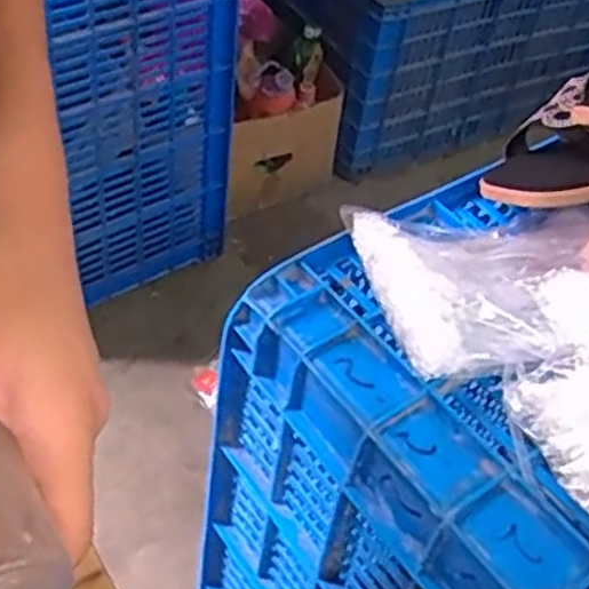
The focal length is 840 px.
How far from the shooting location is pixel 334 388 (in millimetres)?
483

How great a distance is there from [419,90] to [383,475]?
4.168 ft

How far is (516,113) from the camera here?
6.212 ft

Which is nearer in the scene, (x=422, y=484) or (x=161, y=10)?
(x=422, y=484)

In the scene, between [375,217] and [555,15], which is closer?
[375,217]

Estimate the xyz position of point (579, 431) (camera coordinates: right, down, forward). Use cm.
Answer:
(14.1, 6.7, 43.9)

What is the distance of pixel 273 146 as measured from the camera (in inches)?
59.70

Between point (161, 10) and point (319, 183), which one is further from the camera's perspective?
point (319, 183)

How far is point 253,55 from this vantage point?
1.672 m

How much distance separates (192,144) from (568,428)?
0.945 metres

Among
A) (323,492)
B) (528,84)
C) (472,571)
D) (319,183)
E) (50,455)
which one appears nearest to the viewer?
(50,455)

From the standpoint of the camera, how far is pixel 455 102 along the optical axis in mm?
1724

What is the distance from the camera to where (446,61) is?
1.608 metres

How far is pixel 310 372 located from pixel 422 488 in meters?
0.094

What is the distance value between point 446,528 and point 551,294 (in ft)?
0.516

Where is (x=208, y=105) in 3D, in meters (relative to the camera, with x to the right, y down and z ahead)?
(-0.130, -0.286, 1.248)

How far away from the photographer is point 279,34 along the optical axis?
5.419 ft

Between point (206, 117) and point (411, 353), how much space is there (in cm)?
86.2

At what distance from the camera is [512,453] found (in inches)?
17.97

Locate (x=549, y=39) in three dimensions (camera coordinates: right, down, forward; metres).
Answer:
(0.536, -0.537, 1.751)

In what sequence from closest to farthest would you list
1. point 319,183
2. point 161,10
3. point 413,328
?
point 413,328 < point 161,10 < point 319,183

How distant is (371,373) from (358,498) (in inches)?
2.70

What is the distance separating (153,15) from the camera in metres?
1.070
